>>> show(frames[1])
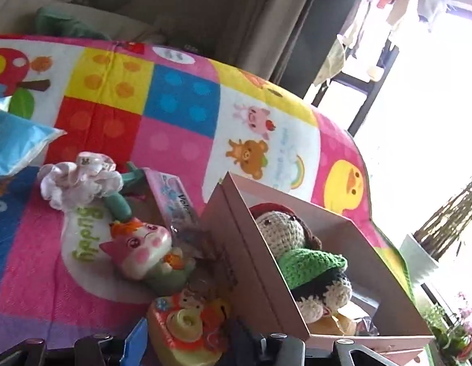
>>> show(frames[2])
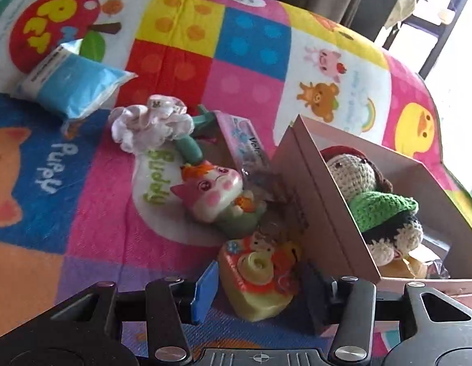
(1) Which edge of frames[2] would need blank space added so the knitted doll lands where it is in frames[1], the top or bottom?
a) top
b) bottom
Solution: a)
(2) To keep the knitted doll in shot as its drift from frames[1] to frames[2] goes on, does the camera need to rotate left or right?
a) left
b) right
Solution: b)
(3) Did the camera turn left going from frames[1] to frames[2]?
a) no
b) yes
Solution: b)
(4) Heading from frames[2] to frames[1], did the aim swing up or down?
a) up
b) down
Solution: a)
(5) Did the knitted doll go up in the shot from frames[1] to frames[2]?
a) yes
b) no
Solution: a)
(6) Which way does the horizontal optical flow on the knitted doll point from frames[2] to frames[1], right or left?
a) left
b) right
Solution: a)
